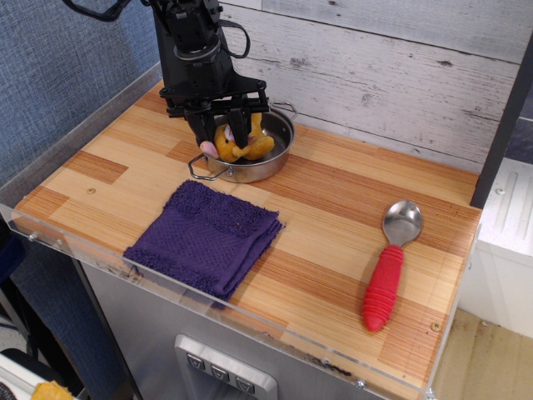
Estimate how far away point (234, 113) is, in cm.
46.4
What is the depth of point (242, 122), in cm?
47.1
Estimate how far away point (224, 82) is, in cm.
45.8
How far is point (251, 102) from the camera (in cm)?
46.7
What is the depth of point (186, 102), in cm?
47.5
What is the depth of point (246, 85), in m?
0.456
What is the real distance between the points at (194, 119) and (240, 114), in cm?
4.6
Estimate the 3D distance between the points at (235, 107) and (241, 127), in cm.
2.2
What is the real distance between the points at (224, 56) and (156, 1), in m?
0.080
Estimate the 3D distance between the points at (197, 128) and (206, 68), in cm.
6.9
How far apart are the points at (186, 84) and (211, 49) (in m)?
0.063
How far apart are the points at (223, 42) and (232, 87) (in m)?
0.040
